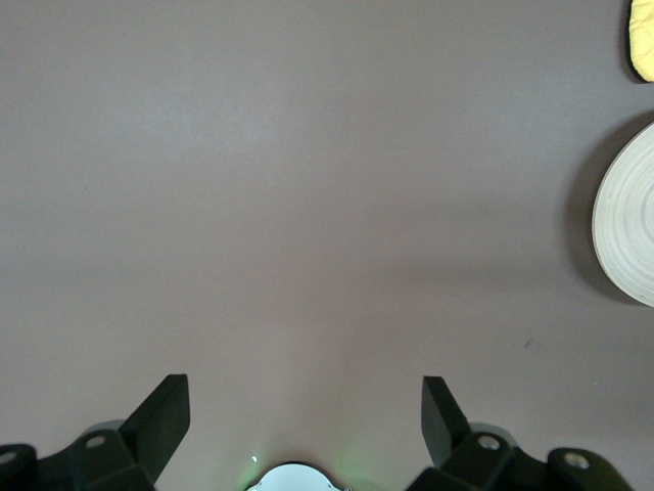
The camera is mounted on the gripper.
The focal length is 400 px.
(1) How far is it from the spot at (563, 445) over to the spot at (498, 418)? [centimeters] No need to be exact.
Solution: 13 centimeters.
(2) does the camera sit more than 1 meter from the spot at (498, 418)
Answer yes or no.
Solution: No.
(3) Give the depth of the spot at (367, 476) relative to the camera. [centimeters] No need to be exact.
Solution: 72 centimeters.
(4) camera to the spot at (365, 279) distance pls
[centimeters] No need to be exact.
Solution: 63 centimeters.
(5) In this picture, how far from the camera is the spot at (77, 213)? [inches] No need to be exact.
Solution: 25 inches.
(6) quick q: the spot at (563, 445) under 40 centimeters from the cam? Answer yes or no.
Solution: No.
